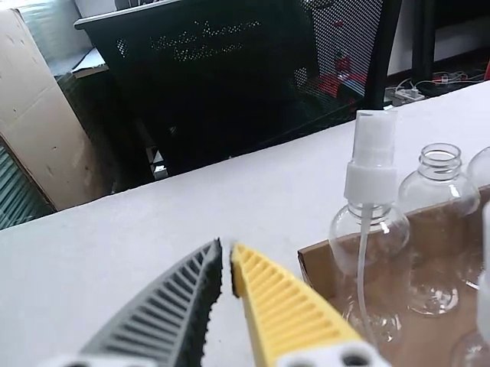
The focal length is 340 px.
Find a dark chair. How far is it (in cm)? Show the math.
Pixel: (230, 83)
Endpoints: (125, 97), (375, 41)
Span in the image = √((375 - 125)² + (97 - 41)²) = 256 px
Physical span ≈ 44.2 cm
Depth = focal length · physical span / span in the image = 340 · 44.2 / 256 = 58.7 cm
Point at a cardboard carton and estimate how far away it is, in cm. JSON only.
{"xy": [30, 122], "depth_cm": 107.6}
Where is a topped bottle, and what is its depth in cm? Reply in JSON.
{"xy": [369, 230], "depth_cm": 17.5}
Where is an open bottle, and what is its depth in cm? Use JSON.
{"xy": [439, 230], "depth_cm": 20.4}
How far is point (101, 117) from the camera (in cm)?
161.6
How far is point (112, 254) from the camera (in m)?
0.369
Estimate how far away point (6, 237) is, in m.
0.454
